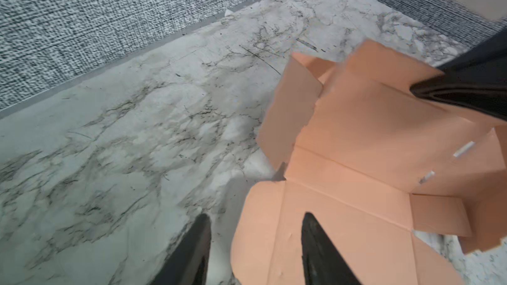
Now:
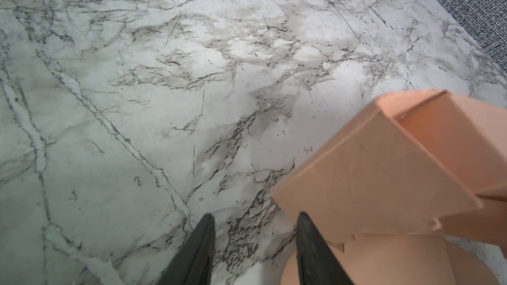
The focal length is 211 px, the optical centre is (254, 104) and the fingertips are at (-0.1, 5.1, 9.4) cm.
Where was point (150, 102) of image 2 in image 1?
[71, 269]
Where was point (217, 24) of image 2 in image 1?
[136, 140]
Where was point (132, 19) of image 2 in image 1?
[47, 179]
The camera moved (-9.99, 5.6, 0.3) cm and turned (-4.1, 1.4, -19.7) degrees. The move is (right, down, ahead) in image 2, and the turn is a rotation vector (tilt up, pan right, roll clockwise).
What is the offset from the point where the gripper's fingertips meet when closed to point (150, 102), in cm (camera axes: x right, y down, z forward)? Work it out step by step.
Match in image 1: (71, 269)
Lens distortion: small
With the camera's turn undone = (71, 269) rotated by (4.1, -1.4, 19.7) degrees = (28, 180)
Parallax in x = 28 - 150 = -122 px
Pixels from centre = 28 - 254 = -226 px
Depth = (focal length * move right - pixels from centre * move ahead) / parallax = (211 * (-9.99) - (-226) * 0.3) / (-122) = (-2107.89 - (-67.8)) / (-122) = -2040.09 / (-122) = 16.7 cm
Right of the camera = (x - centre x) * depth / focal length = (150 - 254) * 16.7 / 211 = -8.2 cm
Down from the camera = (y - centre y) * depth / focal length = (102 - 104) * 16.7 / 211 = -0.2 cm
From the fingertips = (right, down, depth) - fingertips = (-8.2, -0.2, 16.7) - (-0.1, 5.1, 9.4) = (-8.1, -5.3, 7.3) cm
Is that point where the fingertips would close? no
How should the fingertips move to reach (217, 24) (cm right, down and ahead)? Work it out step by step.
Match in image 1: (136, 140)
Lens distortion: small
With the camera's turn undone = (136, 140) rotated by (4.1, -1.4, 19.7) degrees = (127, 82)
Parallax in x = 127 - 217 = -90 px
Pixels from centre = 127 - 254 = -127 px
Depth = (focal length * move right - pixels from centre * move ahead) / parallax = (211 * (-9.99) - (-127) * 0.3) / (-90) = (-2107.89 - (-38.1)) / (-90) = -2069.79 / (-90) = 23.0 cm
Right of the camera ≈ -4.0 cm
Down from the camera ≈ -8.2 cm
From the fingertips = (right, down, depth) - fingertips = (-4.0, -8.2, 23.0) - (-0.1, 5.1, 9.4) = (-3.9, -13.3, 13.6) cm
Is that point where the fingertips would close? no
